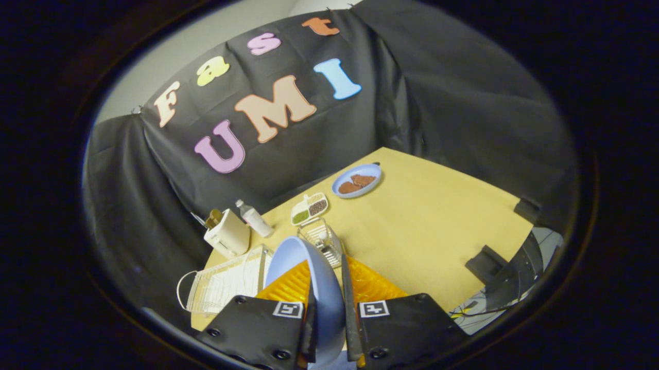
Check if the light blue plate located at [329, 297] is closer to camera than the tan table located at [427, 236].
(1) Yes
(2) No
(1)
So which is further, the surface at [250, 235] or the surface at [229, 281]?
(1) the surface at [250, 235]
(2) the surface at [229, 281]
(1)
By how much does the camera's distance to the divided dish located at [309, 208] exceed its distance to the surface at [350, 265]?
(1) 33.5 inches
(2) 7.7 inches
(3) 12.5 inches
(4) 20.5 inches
(4)
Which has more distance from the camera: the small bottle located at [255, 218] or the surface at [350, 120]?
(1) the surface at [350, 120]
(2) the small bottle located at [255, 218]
(1)
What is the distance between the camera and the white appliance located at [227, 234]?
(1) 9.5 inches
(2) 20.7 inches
(2)
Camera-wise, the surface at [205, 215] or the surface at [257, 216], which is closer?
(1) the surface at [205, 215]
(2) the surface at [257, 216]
(2)
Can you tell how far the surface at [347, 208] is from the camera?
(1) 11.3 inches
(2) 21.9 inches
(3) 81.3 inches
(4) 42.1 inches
(2)
